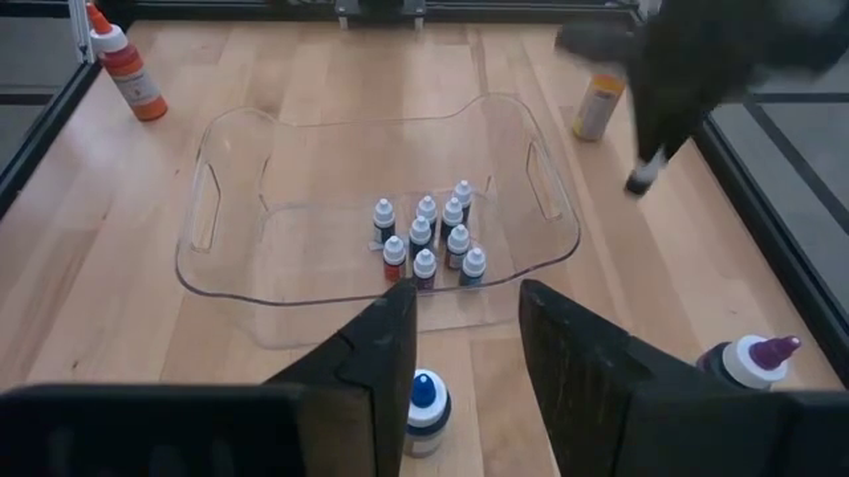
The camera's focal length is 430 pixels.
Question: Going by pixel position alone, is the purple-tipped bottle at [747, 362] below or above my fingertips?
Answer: In the 2D image, the purple-tipped bottle at [747, 362] is below the fingertips.

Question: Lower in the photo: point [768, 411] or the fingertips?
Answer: In the photo, point [768, 411] appears lower than the fingertips.

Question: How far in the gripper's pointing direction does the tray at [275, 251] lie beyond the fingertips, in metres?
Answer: The tray at [275, 251] is 0.264 m ahead.

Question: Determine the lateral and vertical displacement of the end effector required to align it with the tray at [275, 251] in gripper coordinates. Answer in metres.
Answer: The alignment correction needed for the tray at [275, 251] in the gripper's frame is 0.146 m left and 0.090 m down.

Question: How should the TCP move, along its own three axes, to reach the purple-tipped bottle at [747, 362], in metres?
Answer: Move 0.180 m right, 0.101 m down and 0.116 m forward.

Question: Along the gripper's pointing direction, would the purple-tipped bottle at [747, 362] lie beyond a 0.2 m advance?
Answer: no

